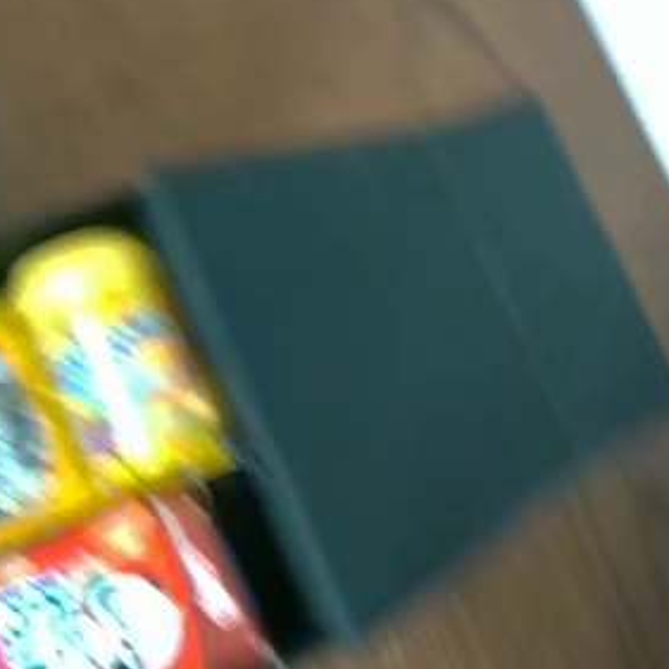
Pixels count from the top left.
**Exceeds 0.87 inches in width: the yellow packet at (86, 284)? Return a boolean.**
True

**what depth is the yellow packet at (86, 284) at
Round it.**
12 inches.

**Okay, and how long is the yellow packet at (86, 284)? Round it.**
4 inches.

